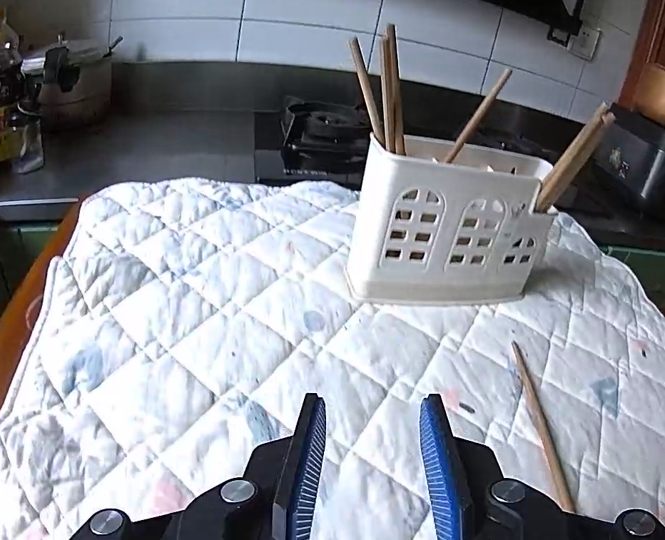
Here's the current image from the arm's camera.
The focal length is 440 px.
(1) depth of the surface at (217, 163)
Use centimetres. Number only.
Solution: 70.4
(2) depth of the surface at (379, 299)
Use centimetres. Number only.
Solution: 41.0
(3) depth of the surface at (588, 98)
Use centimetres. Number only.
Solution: 115.0
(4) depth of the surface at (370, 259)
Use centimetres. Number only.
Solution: 38.9
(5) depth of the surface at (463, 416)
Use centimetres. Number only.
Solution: 30.5
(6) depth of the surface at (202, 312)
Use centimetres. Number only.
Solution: 36.5
